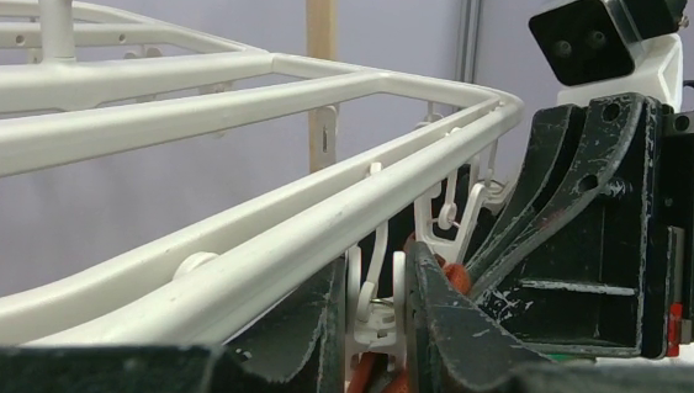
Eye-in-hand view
The point at (x=318, y=368) sits 0.07 metres from the camera.
The point at (x=402, y=65) and the point at (x=109, y=95) are 0.68 metres apart.
Along the camera's viewing axis, the point at (x=238, y=19) is 0.65 metres out.
Checking the point at (x=109, y=95) against the point at (x=158, y=153), the farther from the camera turns out to be the point at (x=158, y=153).
Along the camera's viewing axis, the point at (x=402, y=65) is 0.90 metres out.
Relative to the camera, the point at (x=540, y=74) sits at a depth of 0.92 metres.
The 3D distance between the point at (x=540, y=74) and the point at (x=116, y=201) comes to 0.71 metres.
